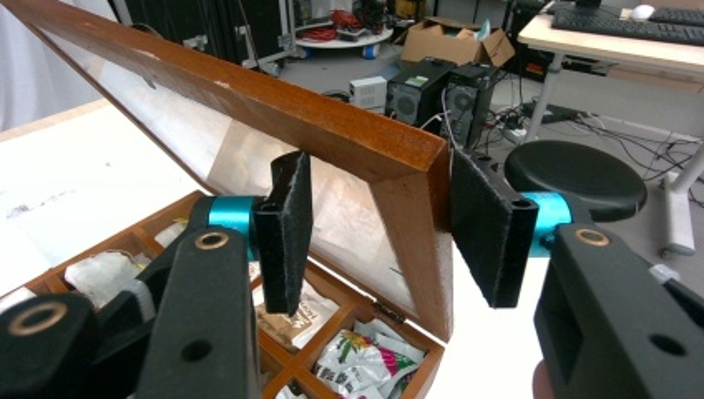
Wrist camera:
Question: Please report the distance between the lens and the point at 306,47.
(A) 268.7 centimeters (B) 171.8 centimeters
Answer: A

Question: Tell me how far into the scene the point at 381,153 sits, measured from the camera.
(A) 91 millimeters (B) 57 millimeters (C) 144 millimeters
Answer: A

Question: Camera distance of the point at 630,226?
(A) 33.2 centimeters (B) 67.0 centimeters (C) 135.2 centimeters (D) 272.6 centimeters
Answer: C

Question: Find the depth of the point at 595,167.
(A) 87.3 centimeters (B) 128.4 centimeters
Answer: A

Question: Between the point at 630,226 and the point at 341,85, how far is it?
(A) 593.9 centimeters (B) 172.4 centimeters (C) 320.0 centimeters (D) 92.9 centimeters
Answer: B

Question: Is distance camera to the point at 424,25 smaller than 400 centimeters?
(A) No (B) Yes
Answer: B

